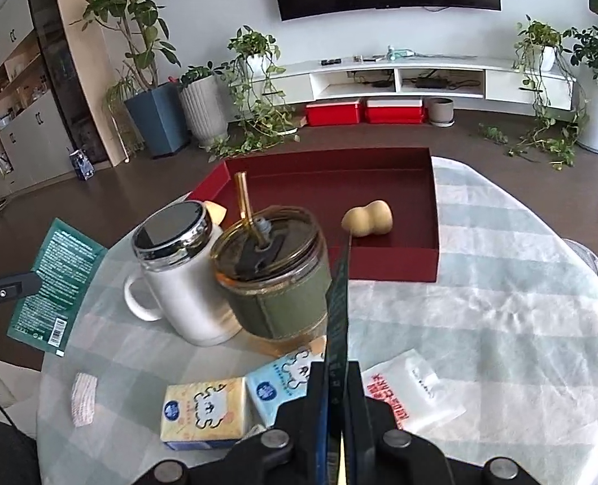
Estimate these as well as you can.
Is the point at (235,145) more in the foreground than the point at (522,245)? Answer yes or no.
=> no
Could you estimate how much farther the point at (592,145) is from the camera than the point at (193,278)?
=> ~1.1 meters
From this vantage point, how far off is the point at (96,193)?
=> ~2.3 meters
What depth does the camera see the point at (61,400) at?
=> ~0.3 meters
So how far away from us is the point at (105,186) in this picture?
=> ~2.4 meters
